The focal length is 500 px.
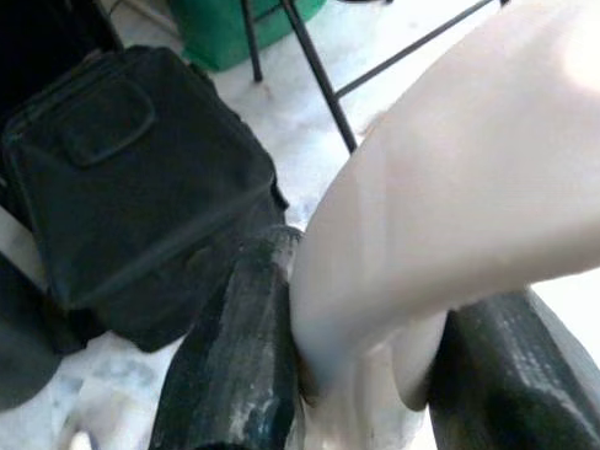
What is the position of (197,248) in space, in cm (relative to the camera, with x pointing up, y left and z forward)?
(-3.3, 14.4, 67.1)

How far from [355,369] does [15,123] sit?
38.32 inches

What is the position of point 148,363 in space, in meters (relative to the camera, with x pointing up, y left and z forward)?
(-0.237, 0.262, 0.820)

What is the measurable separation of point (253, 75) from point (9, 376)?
784 millimetres

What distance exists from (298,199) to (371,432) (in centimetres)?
85.6

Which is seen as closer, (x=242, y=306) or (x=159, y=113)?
(x=242, y=306)

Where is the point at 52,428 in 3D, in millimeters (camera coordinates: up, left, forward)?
(-342, 417, 789)

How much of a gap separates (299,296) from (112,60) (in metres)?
0.96

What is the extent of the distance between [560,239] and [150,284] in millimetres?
658

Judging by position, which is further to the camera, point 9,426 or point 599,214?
point 9,426

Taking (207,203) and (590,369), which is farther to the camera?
(207,203)

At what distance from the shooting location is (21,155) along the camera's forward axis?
0.83 m

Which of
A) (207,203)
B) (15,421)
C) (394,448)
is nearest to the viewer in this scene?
(394,448)

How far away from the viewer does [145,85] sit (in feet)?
2.81

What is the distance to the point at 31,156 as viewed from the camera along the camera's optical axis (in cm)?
82.7

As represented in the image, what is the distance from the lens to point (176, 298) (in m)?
0.73

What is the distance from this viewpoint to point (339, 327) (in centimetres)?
6.0

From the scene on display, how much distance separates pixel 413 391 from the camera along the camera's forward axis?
7.1 centimetres

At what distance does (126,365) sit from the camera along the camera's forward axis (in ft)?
2.71

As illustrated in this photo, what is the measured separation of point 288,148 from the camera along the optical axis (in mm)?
1007

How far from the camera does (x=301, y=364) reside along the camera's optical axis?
0.221 feet

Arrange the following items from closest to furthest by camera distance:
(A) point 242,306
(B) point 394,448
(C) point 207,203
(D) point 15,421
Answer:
(A) point 242,306
(B) point 394,448
(C) point 207,203
(D) point 15,421

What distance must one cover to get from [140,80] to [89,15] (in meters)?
0.18
